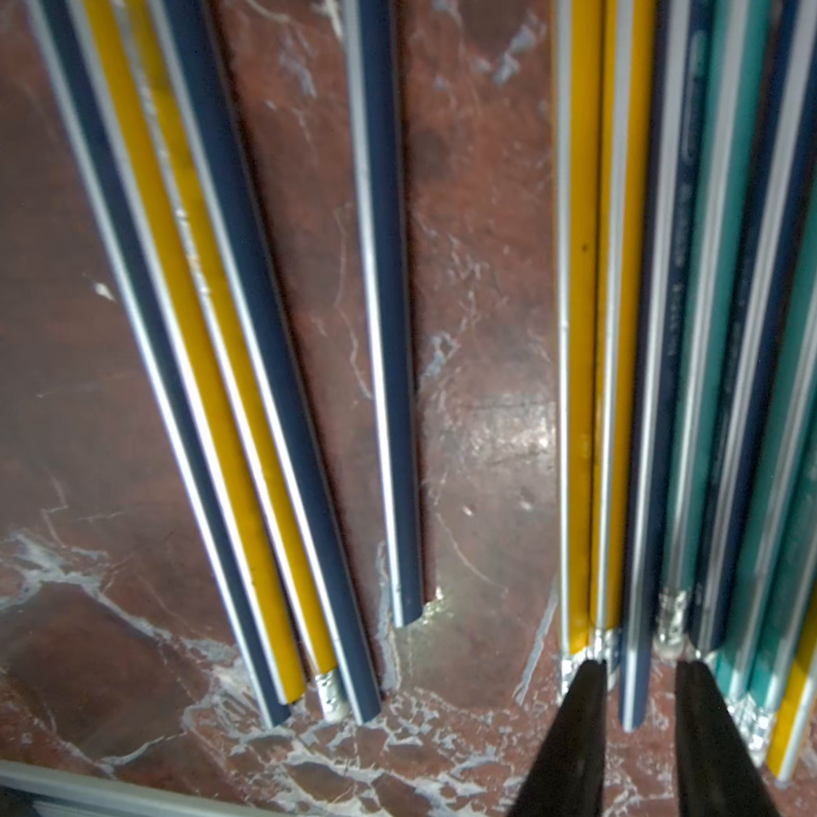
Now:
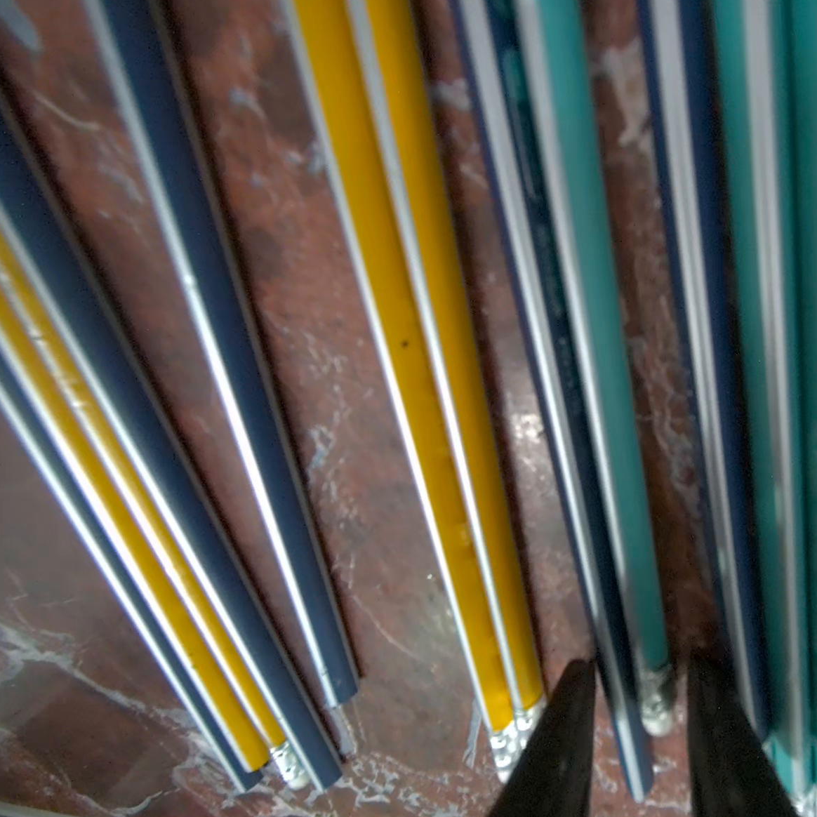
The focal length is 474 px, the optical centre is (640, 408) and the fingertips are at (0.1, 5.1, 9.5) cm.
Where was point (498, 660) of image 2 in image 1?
[588, 580]
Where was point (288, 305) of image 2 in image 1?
[441, 208]
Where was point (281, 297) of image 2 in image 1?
[435, 199]
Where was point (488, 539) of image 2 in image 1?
[610, 453]
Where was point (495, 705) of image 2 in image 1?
[575, 627]
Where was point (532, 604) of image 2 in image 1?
[625, 528]
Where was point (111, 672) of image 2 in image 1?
[142, 596]
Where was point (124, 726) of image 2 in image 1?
[140, 660]
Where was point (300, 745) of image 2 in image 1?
[349, 672]
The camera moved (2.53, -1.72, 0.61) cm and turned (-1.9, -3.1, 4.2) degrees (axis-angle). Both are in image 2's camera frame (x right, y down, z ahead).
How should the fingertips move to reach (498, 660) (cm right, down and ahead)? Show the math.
In image 1: (588, 580)
Lens distortion: small
Corrected for the turn = (588, 580) rotated by (1.9, 3.1, -4.2) degrees = (626, 564)
Disparity in x = 626 - 498 = 128 px
Pixels from centre = 626 - 640 = -14 px
Depth = (focal length * move right - pixels from centre * move ahead) / disparity = (474 * 2.53 - (-14) * 0.61) / 128 = (1199.22 - (-8.54)) / 128 = 1207.76 / 128 = 9.4 cm
Right of the camera ~ -2.8 cm
Down from the camera ~ 4.7 cm
Offset = (right, down, depth) - fingertips = (-2.8, 4.7, 9.4) - (0.1, 5.1, 9.5) = (-2.9, -0.4, -0.1) cm
If I closed now, would that point be between the fingertips? maybe
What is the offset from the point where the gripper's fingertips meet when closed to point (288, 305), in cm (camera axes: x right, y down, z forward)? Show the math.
In image 1: (441, 208)
Lens distortion: small
Corrected for the turn = (441, 208) rotated by (1.9, 3.1, -4.2) degrees = (454, 208)
Disparity in x = 454 - 288 = 166 px
Pixels from centre = 454 - 640 = -186 px
Depth = (focal length * move right - pixels from centre * move ahead) / disparity = (474 * 2.53 - (-186) * 0.61) / 166 = (1199.22 - (-113.46)) / 166 = 1312.68 / 166 = 7.9 cm
Right of the camera = (x - centre x) * depth / focal length = (288 - 640) * 7.9 / 474 = -5.9 cm
Down from the camera = (y - centre y) * depth / focal length = (305 - 408) * 7.9 / 474 = -1.7 cm
Offset = (right, down, depth) - fingertips = (-5.9, -1.7, 7.9) - (0.1, 5.1, 9.5) = (-6.0, -6.8, -1.6) cm
If I closed now, would that point be between the fingertips? no
